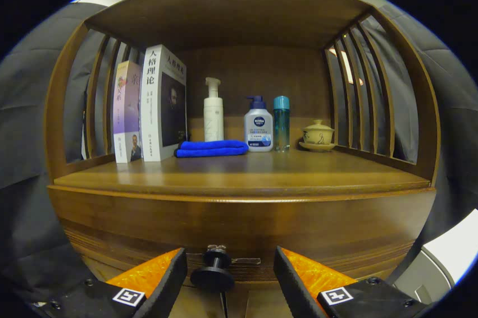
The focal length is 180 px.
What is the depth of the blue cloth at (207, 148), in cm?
33.7
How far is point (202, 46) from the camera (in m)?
0.405
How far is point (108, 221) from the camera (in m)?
0.156
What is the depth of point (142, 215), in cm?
14.8
